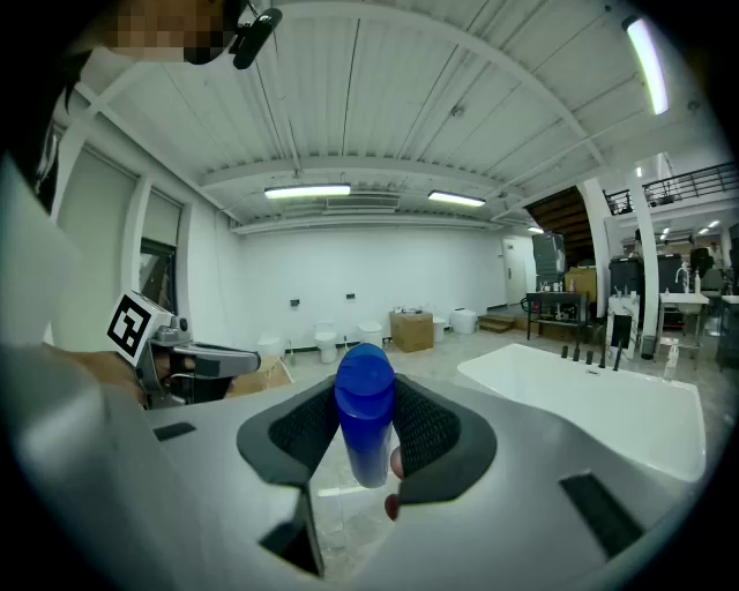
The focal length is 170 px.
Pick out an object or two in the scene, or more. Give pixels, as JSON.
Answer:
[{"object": "bottle", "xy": [365, 410]}, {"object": "bathtub", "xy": [589, 397]}]

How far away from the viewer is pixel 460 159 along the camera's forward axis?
2009 millimetres

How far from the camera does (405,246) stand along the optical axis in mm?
3801

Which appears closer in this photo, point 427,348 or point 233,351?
point 233,351

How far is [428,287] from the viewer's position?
3.89 meters

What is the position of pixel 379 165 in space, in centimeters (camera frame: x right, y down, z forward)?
(12.7, -165.6, 197.6)

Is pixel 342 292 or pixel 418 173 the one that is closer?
pixel 418 173

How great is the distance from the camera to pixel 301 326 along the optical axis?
337.6 centimetres

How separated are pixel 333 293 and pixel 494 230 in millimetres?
4867

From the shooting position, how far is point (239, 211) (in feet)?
8.81

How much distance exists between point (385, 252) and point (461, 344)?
2408 millimetres

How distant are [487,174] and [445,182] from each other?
29.83 inches

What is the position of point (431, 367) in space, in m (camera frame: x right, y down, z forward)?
(0.869, 1.047, 2.288)

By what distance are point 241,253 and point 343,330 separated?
105.86 inches

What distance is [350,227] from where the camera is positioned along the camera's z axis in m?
3.56

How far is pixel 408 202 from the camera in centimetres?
336.7

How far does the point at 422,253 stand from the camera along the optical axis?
386.8 cm

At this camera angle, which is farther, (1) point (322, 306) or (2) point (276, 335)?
(1) point (322, 306)
